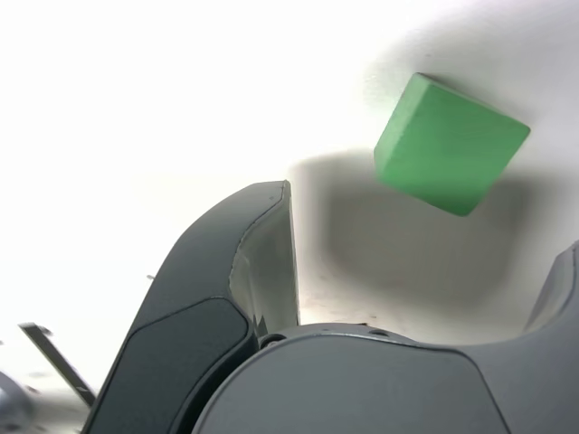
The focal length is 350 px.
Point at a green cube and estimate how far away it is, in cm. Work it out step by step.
Pixel: (445, 145)
Opposite edges: (422, 199), (472, 99)
Span in the image = √((472 − 422)² + (199 − 99)²) = 112 px
Actual span ≈ 3.8 cm
Depth = focal length × actual span / span in the image = 350 × 3.8 / 112 = 11.9 cm
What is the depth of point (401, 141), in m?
0.127
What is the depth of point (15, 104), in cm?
19.9
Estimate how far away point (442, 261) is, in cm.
19.4
